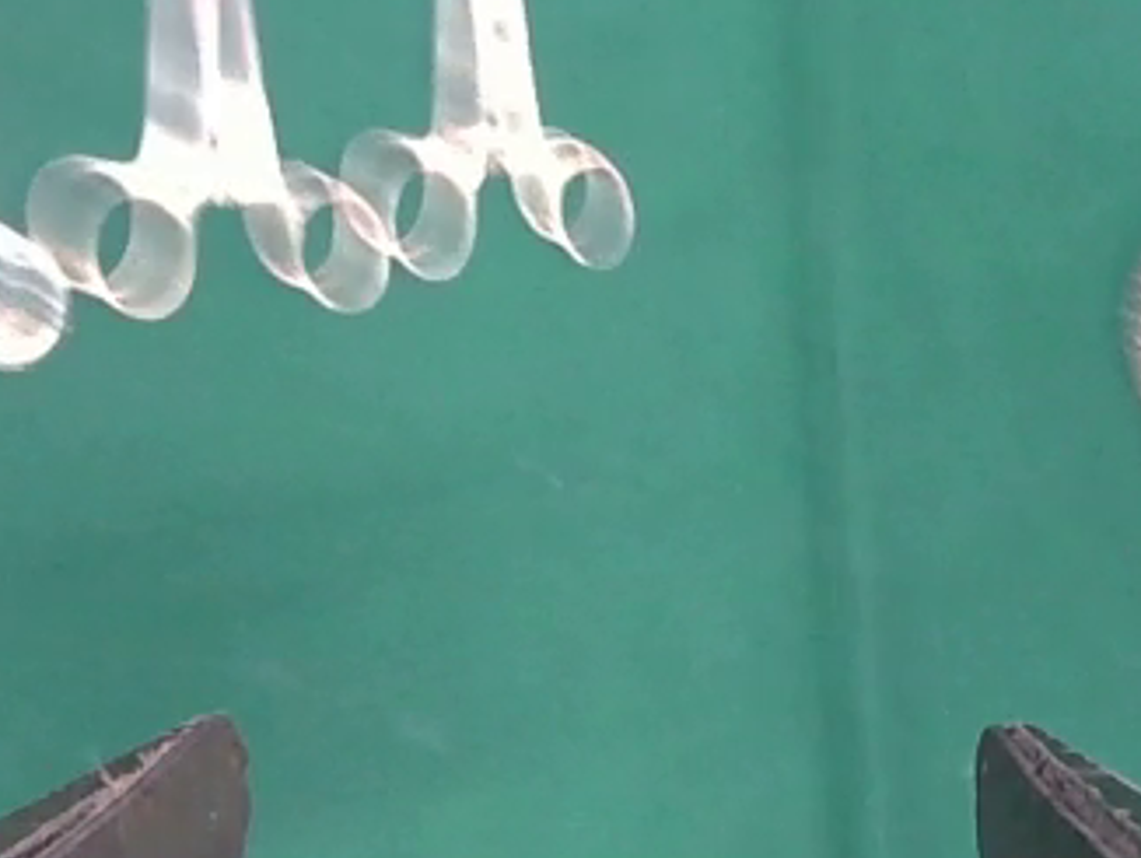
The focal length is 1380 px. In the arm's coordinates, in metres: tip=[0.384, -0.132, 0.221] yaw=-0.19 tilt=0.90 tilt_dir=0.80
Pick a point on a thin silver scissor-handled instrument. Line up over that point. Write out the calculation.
Thin silver scissor-handled instrument: at (572, 190)
Where the gripper would land: (142, 536)
Gap right in the image ≈ 0.112 m
Gap up in the image ≈ 0.084 m
Image right, in the arm's axes = (cos(yaw), sin(yaw)) = (cos(-0.19), sin(-0.19)) = (0.982, -0.189)
Image up, in the arm's axes = (-sin(yaw), cos(yaw)) = (0.189, 0.982)
Move = gap right · image right + gap up · image up = 0.112 · (0.982, -0.189) + 0.084 · (0.189, 0.982) = (0.126, 0.061) m
Goal = tip + move = (0.384, -0.132) + (0.126, 0.061) = (0.510, -0.071) m
Distance to move = √(0.126² + 0.061²) = 0.140 m
Lined up already (within 0.02 m)? 0.140 ≥ 0.02, so no
